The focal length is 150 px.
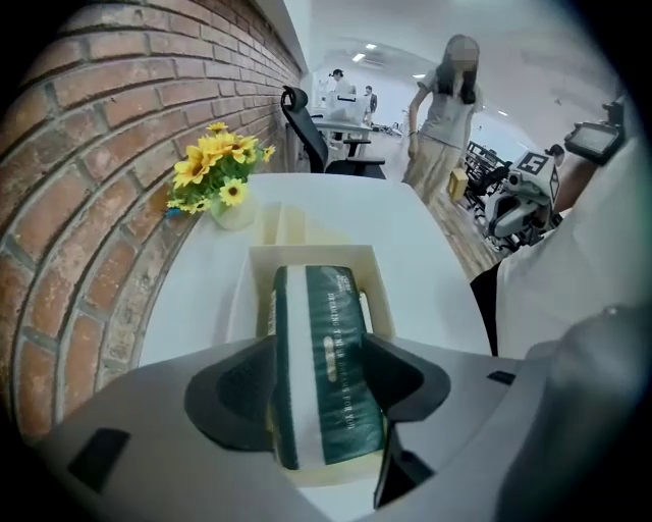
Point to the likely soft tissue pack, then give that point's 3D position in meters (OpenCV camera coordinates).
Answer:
[331, 306], at (0.006, 0.035, 0.117)

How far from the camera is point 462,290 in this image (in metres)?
0.232

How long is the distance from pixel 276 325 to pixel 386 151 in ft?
13.675

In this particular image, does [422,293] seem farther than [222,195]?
Yes

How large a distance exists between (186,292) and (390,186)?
565 mm

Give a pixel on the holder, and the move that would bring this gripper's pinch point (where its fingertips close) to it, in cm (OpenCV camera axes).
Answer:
(306,255), offset (-2.4, -5.9, 2.7)

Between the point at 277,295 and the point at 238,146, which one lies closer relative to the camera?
the point at 277,295

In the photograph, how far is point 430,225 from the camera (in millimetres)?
331

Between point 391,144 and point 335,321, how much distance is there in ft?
16.194

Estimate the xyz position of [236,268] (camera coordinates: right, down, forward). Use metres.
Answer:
(-0.141, 0.011, 0.230)

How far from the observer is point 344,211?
330 mm

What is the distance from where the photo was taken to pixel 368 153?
275.9 centimetres

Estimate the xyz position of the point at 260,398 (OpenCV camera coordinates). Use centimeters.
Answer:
(-3.5, 7.5, 6.4)

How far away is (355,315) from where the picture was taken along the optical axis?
0.115m

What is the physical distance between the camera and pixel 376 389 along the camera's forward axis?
0.071 m

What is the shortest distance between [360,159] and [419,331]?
96.9 centimetres

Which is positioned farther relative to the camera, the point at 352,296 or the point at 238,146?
the point at 238,146

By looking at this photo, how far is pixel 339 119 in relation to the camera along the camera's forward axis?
119.0 centimetres

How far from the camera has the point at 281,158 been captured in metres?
1.120
